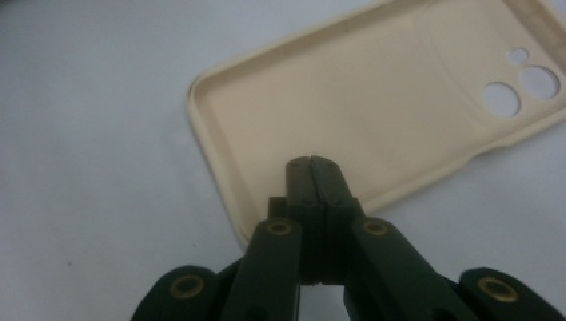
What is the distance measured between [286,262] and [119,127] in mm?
107

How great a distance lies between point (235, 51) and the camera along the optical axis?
137 mm

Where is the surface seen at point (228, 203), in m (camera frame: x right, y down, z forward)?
(-0.021, 0.017, 0.114)

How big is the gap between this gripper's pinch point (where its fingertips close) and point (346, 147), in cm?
2.5

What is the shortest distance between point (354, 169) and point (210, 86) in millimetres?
74

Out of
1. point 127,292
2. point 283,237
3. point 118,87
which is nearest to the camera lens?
point 283,237

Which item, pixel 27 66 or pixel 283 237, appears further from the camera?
pixel 27 66

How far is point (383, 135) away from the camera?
125 mm

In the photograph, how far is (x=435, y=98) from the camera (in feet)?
0.425

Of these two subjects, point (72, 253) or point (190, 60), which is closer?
point (72, 253)

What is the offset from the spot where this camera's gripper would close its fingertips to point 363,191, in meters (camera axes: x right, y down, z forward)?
(0.024, 0.006, 0.006)

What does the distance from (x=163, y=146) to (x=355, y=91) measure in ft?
0.288

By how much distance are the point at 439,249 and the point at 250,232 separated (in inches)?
2.95

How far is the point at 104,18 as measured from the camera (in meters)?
0.142

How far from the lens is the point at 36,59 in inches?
5.35

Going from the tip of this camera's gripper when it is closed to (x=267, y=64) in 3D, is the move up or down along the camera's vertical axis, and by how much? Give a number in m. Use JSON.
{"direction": "up", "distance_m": 0.051}

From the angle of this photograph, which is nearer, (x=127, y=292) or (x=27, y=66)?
(x=127, y=292)

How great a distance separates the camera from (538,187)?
120 millimetres

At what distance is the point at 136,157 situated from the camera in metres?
0.124

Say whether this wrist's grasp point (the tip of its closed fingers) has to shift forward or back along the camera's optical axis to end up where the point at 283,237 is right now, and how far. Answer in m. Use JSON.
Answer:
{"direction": "back", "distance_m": 0.049}

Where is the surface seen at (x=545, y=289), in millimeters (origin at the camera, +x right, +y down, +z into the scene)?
(100, 49, 110)

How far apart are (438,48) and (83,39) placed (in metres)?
0.170

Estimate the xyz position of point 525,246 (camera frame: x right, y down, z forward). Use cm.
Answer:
(9.6, 3.4, 11.4)

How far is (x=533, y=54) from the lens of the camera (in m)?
0.136

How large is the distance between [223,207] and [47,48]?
116mm

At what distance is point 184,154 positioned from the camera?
124 millimetres

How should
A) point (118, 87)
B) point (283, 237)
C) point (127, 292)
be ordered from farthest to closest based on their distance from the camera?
point (118, 87) → point (127, 292) → point (283, 237)
